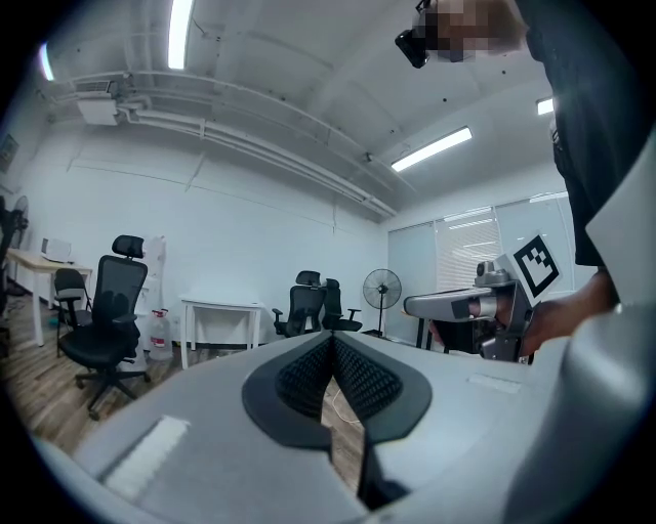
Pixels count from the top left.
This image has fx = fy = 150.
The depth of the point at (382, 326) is 305.1 cm.
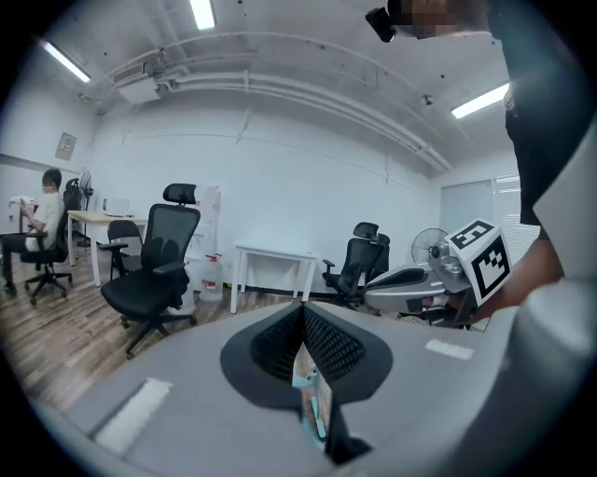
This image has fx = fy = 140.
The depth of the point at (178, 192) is 91.7 cm.
